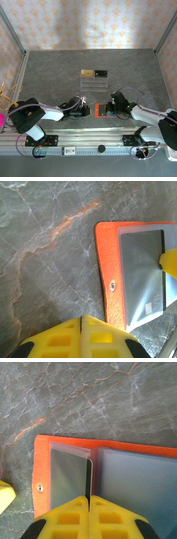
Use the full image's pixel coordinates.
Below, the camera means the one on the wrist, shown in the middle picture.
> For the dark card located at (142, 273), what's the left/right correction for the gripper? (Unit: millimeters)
right by 56 millimeters
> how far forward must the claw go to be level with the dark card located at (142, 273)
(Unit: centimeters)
5.4 centimeters
